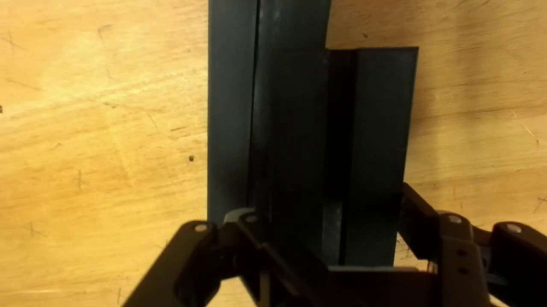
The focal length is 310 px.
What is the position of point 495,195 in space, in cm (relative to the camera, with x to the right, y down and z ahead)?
(16.4, 3.0, 23.3)

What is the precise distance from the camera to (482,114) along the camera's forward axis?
8.55 inches

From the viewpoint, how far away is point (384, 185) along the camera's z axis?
0.461 feet

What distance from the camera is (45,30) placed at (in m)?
0.212

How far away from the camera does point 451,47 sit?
0.206 metres

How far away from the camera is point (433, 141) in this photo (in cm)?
22.4

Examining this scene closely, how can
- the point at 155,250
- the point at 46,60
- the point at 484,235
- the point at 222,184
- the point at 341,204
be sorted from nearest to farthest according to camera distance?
the point at 484,235 → the point at 341,204 → the point at 222,184 → the point at 46,60 → the point at 155,250

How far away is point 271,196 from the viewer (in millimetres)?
134

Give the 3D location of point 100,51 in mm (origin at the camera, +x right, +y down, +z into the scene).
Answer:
(-120, -71, 215)

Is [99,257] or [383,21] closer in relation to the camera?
[383,21]

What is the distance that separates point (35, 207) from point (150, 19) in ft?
0.584

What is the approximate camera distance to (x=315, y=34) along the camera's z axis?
167mm

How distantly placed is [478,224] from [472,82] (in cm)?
10.9

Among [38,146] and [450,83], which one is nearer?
[450,83]

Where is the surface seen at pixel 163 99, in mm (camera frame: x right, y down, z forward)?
(-79, -40, 224)

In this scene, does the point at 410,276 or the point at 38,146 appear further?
the point at 38,146

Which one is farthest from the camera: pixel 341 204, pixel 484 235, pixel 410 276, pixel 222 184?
pixel 222 184

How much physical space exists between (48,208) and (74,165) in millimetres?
46

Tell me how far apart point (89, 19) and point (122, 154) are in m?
0.095

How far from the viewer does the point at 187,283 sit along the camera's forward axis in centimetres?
8.9

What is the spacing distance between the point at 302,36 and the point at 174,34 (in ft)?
0.310

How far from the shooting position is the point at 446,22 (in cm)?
20.2

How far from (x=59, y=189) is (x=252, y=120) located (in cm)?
17.6
